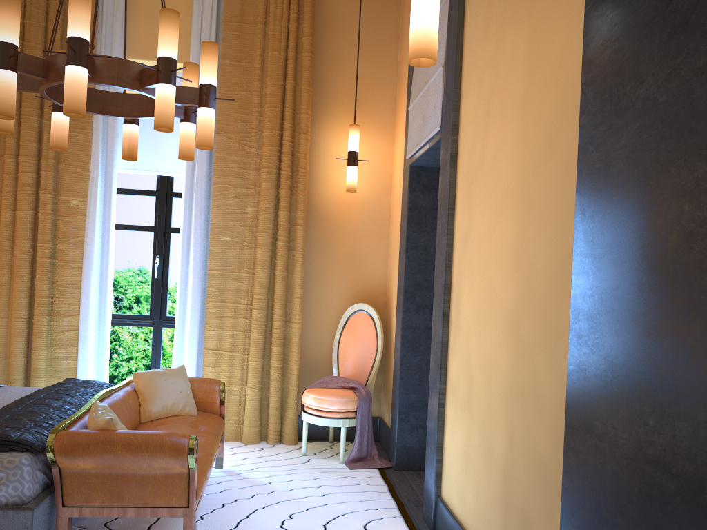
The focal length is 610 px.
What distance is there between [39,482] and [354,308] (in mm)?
2777

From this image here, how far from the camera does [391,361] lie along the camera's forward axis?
483 centimetres

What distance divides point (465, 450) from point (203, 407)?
6.44 ft

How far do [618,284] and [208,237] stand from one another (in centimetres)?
403

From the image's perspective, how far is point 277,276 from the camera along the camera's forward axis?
480 cm

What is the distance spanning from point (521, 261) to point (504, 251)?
0.19m

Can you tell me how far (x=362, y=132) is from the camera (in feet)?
16.8

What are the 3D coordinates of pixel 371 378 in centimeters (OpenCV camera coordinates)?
(14, 78, 475)

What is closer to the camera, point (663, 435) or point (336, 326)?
point (663, 435)

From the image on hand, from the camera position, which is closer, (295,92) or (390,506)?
(390,506)

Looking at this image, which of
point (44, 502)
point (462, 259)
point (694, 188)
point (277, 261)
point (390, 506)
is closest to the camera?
point (694, 188)

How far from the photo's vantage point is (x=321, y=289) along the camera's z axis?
506 centimetres

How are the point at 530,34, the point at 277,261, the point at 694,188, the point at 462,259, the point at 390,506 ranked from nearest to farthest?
1. the point at 694,188
2. the point at 530,34
3. the point at 462,259
4. the point at 390,506
5. the point at 277,261

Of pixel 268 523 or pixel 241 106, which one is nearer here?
pixel 268 523

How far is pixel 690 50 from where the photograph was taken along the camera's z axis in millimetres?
1070

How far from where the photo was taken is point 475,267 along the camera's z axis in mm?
2882

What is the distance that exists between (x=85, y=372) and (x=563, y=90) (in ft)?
13.2

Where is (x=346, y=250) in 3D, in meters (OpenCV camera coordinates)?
(-0.06, -0.22, 5.09)

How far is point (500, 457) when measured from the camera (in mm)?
2449

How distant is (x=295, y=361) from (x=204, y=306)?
2.81ft

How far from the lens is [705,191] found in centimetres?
101

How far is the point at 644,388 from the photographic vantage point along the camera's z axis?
1152 mm

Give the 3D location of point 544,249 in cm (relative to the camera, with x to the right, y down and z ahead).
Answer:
(67, -10, 214)
